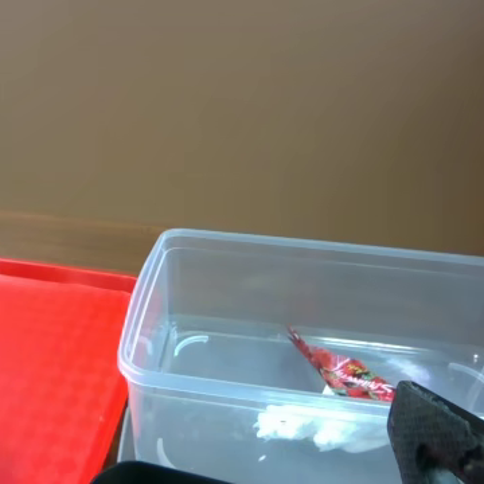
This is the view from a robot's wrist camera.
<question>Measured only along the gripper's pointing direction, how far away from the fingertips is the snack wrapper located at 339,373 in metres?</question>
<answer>0.184</answer>
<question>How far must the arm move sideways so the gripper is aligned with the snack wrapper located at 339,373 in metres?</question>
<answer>right: 0.118</answer>
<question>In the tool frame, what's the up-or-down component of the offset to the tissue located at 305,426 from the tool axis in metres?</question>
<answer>down: 0.164</answer>
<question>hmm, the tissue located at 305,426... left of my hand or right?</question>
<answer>right</answer>
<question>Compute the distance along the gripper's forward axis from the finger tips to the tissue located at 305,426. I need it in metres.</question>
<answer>0.142</answer>
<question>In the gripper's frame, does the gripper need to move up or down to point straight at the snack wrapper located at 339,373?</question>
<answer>down</answer>
